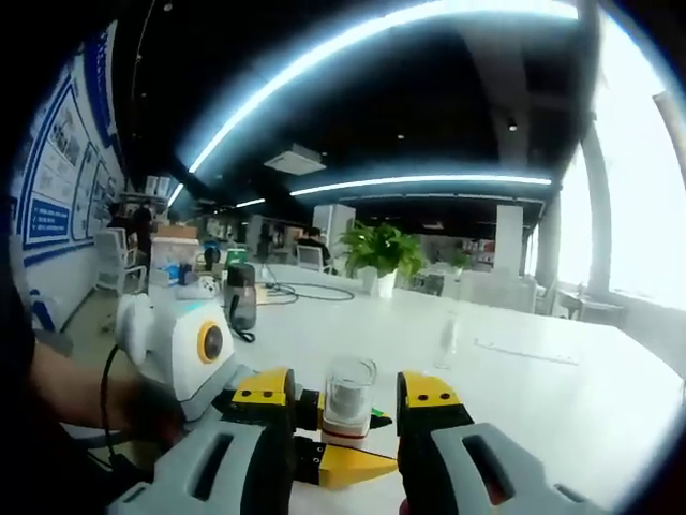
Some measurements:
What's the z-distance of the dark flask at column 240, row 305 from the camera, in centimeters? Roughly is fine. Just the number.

41

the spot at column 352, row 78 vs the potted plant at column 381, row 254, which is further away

spot at column 352, row 78

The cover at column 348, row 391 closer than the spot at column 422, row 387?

no

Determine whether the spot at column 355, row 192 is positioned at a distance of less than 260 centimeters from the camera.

no

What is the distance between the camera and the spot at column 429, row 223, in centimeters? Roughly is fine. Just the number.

512

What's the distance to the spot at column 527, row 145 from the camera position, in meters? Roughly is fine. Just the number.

2.16

